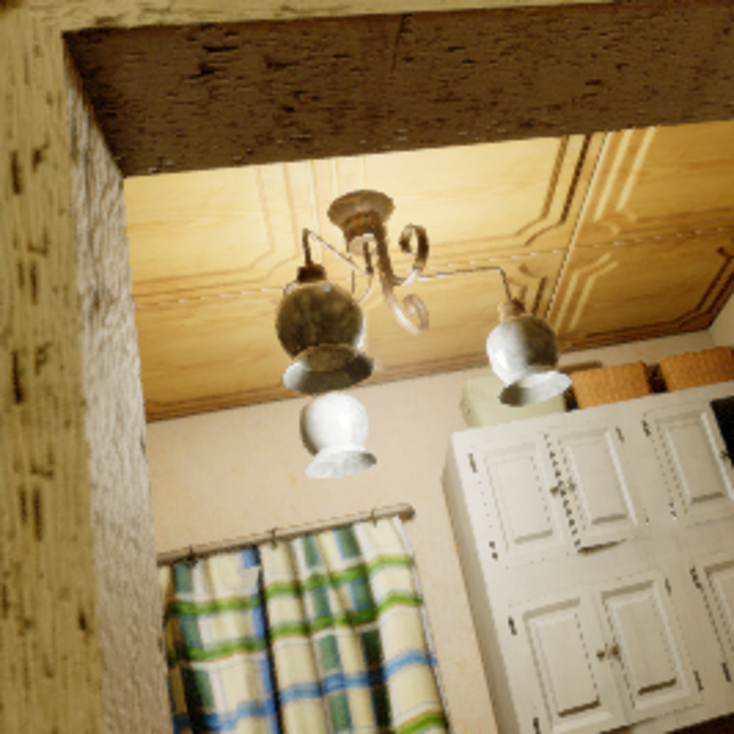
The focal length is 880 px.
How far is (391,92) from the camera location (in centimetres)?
105

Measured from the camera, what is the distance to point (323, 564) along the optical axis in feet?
10.8

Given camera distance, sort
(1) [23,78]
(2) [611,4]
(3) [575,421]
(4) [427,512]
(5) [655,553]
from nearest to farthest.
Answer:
(1) [23,78], (2) [611,4], (5) [655,553], (3) [575,421], (4) [427,512]

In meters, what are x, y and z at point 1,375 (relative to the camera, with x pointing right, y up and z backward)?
(-0.27, -0.01, -0.77)

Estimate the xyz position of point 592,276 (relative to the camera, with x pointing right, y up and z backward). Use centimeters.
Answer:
(85, 34, -317)

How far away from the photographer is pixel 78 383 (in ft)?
2.50

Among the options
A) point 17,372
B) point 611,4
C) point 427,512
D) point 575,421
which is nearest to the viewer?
point 17,372

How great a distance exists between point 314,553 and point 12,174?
258 centimetres

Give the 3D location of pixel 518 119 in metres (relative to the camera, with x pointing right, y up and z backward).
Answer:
(0.20, 0.32, -1.12)

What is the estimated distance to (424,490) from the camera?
11.4 feet

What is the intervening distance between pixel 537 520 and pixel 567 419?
40 cm

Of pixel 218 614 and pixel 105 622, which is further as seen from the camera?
pixel 218 614

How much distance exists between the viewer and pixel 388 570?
10.5ft

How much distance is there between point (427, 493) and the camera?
3472mm

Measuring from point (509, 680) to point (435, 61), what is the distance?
85.9 inches

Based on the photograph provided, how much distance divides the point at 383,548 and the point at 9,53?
2570mm

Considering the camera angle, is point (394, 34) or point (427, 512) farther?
point (427, 512)

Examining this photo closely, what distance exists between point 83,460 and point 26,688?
16 cm

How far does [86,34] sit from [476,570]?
2.37 meters

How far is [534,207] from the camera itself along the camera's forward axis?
8.91 ft

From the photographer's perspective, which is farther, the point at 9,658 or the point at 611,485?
the point at 611,485

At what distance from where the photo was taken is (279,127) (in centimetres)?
108

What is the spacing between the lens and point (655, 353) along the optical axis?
146 inches
